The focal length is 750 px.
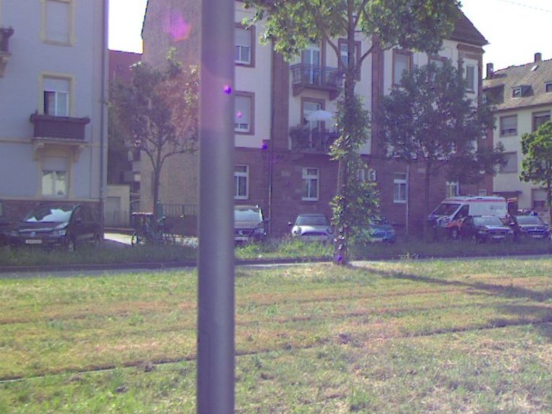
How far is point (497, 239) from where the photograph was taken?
32336mm

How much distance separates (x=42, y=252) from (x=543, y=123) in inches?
1706

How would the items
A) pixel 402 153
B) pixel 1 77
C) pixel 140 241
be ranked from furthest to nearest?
1. pixel 402 153
2. pixel 1 77
3. pixel 140 241

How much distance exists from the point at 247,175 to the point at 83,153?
8.67 m

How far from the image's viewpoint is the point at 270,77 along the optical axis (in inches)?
1563

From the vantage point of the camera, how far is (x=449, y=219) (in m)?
42.0

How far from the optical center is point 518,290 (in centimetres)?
1165

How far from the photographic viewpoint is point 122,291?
11.4 metres

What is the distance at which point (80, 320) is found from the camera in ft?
28.1

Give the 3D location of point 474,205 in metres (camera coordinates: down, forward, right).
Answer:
(-0.08, 43.12, 11.58)

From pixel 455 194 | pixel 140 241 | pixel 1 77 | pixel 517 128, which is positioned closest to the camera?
pixel 140 241

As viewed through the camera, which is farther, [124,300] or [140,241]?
[140,241]

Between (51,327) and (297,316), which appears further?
(297,316)

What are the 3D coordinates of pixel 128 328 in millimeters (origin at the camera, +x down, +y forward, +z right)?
(1249, 8080, -1569)

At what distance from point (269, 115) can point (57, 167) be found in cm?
1123

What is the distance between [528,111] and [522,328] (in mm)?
58831

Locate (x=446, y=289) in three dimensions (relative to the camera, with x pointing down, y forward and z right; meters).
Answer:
(1.24, 11.52, 2.64)

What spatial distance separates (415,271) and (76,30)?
2480cm

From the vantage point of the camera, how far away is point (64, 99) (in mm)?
34690

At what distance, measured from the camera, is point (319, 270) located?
15082 mm

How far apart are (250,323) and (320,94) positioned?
3383cm

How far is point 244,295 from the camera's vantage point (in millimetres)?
10863

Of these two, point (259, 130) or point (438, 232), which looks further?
point (259, 130)
